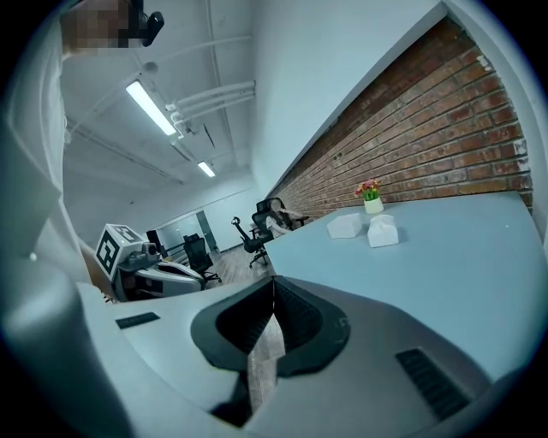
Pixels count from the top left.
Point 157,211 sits 3837 millimeters from the camera.
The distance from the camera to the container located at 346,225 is 490 millimeters.
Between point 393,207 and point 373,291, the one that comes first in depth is point 373,291.
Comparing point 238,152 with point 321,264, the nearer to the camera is point 321,264.
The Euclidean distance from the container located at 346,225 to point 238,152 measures 3905 millimeters.
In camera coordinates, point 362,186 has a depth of 613 millimeters.
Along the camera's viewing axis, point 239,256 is 3608 millimeters out.
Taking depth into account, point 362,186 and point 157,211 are 5776 millimeters apart.
